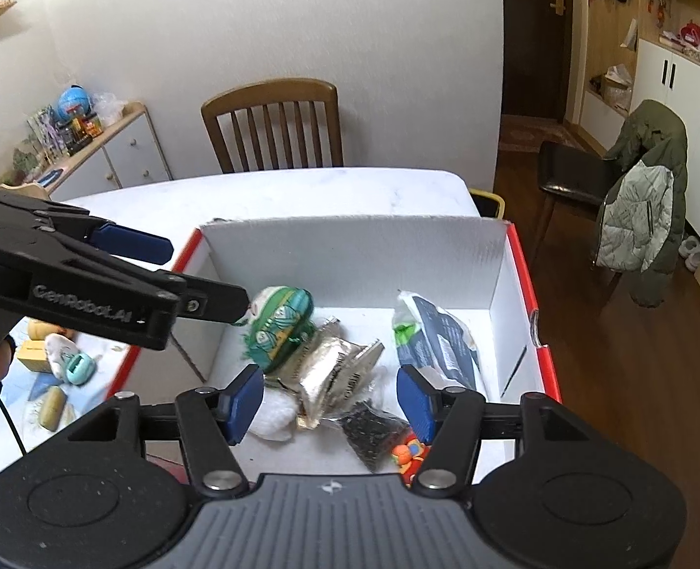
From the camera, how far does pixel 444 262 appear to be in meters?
0.32

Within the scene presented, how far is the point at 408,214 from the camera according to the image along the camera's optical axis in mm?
477

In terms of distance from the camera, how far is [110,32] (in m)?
0.87

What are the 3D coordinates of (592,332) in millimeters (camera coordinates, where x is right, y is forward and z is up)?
(927, 1167, -180)

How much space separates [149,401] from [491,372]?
285mm

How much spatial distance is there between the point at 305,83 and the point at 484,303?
908 millimetres

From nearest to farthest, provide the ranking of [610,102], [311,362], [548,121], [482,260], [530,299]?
[530,299], [311,362], [482,260], [610,102], [548,121]

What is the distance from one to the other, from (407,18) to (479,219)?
986mm

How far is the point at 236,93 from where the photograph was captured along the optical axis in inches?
39.30

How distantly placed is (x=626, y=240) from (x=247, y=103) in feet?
4.25

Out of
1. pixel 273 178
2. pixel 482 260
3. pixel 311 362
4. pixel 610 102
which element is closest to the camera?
pixel 311 362

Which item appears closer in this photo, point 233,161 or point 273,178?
point 273,178

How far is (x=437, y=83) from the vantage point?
1.05 m

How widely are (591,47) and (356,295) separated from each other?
290.3cm

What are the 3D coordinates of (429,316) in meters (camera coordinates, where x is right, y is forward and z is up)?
(0.061, 0.273, -0.024)

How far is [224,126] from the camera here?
3.639 ft

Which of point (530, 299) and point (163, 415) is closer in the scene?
point (163, 415)

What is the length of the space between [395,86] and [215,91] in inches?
24.43

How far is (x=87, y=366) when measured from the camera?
0.33m

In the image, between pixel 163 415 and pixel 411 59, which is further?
pixel 411 59

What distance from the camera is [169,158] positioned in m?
1.28

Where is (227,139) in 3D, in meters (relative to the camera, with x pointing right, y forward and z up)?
(-0.417, 1.141, 0.502)

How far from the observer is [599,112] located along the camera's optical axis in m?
1.96
